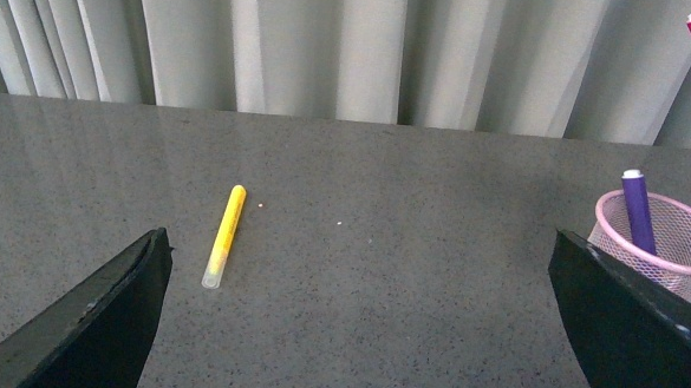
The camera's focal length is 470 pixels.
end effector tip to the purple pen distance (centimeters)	36.5
